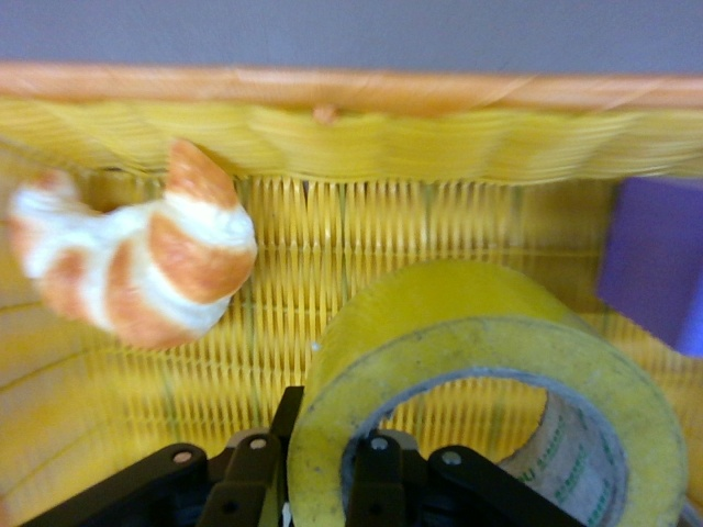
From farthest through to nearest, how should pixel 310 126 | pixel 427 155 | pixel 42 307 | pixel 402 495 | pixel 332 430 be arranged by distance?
pixel 42 307 → pixel 427 155 → pixel 310 126 → pixel 332 430 → pixel 402 495

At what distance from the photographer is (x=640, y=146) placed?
166 millimetres

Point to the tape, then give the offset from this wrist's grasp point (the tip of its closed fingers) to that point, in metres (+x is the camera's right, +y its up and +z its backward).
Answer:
[483,370], offset (0.043, 0.036, 0.057)

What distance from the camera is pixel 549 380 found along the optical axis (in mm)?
107

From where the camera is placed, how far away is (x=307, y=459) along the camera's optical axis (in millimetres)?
117

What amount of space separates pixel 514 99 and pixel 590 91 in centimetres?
2.4

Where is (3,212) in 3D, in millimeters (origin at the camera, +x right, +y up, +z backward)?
(-146, 23, -176)

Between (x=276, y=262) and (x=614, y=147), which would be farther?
(x=276, y=262)

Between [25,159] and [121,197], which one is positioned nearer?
[25,159]

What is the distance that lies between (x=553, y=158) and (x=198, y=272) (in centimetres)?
15.3

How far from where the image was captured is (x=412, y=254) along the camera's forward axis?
0.697 ft

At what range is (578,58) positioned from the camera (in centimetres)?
19.3

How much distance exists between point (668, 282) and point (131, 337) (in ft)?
0.714

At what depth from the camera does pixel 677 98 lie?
0.454 feet

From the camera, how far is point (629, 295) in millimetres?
188

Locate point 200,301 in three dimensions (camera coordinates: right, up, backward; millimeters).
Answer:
(-64, -14, -175)

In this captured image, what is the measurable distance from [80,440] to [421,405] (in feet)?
0.604

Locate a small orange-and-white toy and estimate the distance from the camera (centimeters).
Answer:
[144, 265], 16.6 centimeters

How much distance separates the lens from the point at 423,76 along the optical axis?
0.137 m
